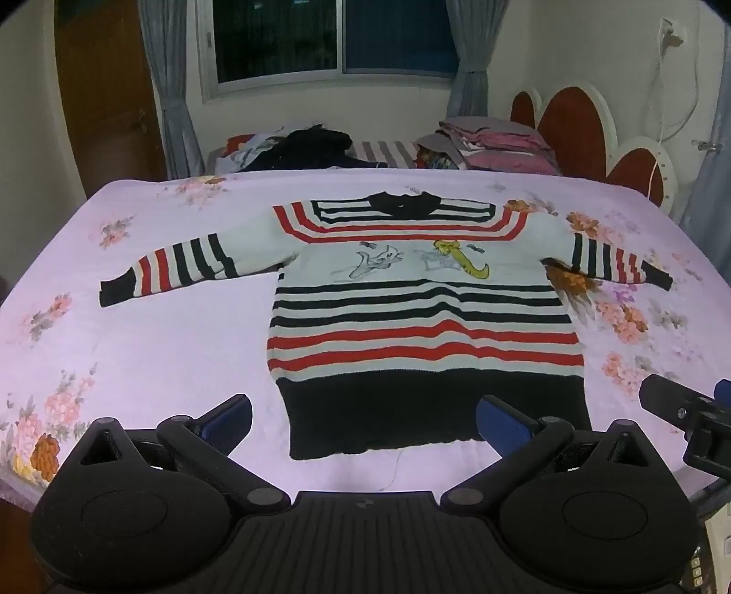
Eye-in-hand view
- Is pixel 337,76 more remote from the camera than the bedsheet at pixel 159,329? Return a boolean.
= true
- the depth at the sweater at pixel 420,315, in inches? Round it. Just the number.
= 18
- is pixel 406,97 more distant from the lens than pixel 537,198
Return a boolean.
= true
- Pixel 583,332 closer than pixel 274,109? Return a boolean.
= true
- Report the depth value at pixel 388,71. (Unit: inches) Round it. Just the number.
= 70
